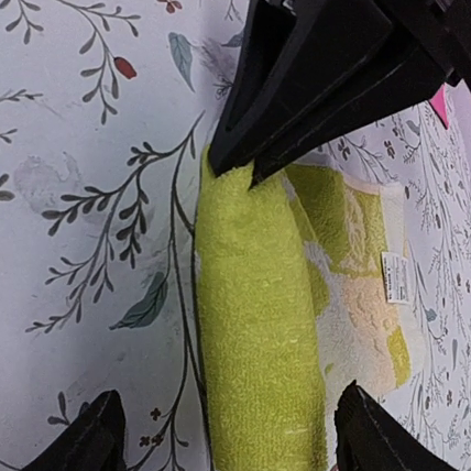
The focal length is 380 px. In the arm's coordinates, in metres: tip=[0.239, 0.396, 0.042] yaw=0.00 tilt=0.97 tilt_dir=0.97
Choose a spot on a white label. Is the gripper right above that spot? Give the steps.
White label: at (394, 263)
Going straight down, the gripper lands at: (167, 392)
Gap right in the image ~ 0.167 m
Gap up in the image ~ 0.059 m
Image right, in the arm's axes = (cos(yaw), sin(yaw)) = (cos(0.00), sin(0.00)) = (1.000, 0.000)
Image up, in the arm's axes = (-sin(yaw), cos(yaw)) = (0.000, 1.000)
Move = gap right * image right + gap up * image up = 0.167 * (1.000, 0.000) + 0.059 * (0.000, 1.000) = (0.167, 0.059) m
New position = tip + move = (0.239, 0.396) + (0.167, 0.059) = (0.406, 0.455) m
Length of the move = sqrt(0.167**2 + 0.059**2) = 0.177 m
Lined up (within 0.02 m)? 0.177 >= 0.02, so no
